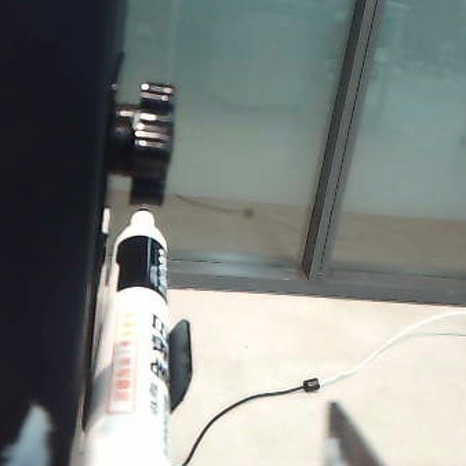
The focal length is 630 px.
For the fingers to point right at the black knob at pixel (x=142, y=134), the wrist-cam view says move up.
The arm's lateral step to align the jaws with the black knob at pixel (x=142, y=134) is 0.3 in to the left.
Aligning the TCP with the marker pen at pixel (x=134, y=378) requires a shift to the left.
